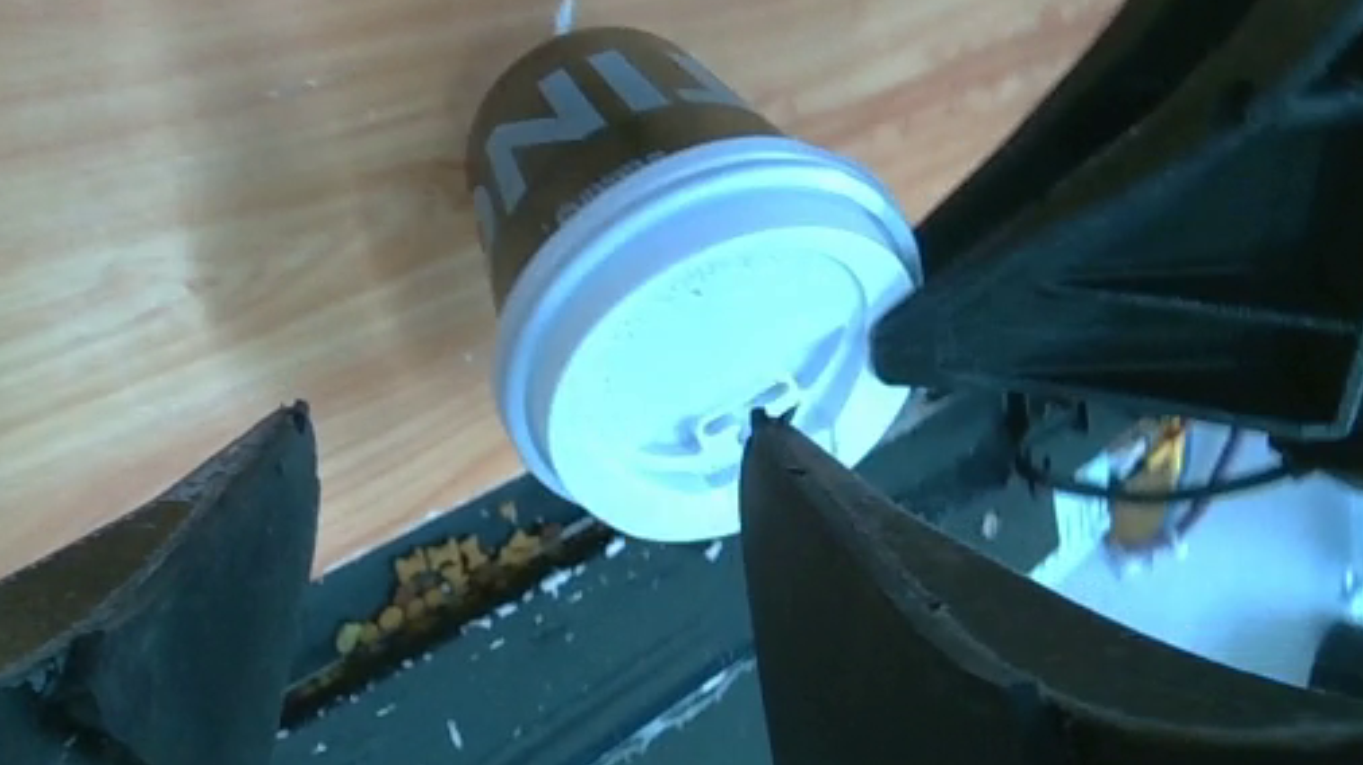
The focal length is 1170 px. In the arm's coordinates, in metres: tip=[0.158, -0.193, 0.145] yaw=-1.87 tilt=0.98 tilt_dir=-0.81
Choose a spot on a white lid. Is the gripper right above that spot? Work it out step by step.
White lid: at (696, 305)
Where the gripper would land: (163, 328)
Gap right in the image ≈ 0.059 m
Gap up in the image ≈ 0.011 m
Image right, in the arm's axes = (cos(yaw), sin(yaw)) = (cos(-1.87), sin(-1.87)) = (-0.295, -0.956)
Image up, in the arm's axes = (-sin(yaw), cos(yaw)) = (0.956, -0.295)
Move = gap right × image right + gap up × image up = 0.059 × (-0.295, -0.956) + 0.011 × (0.956, -0.295) = (-0.007, -0.060) m
Target = tip + move = (0.158, -0.193) + (-0.007, -0.060) = (0.151, -0.253) m
Length of the move = √((-0.007)² + (-0.060)²) = 0.060 m
Lined up (within 0.02 m)? 0.060 ≥ 0.02, so no
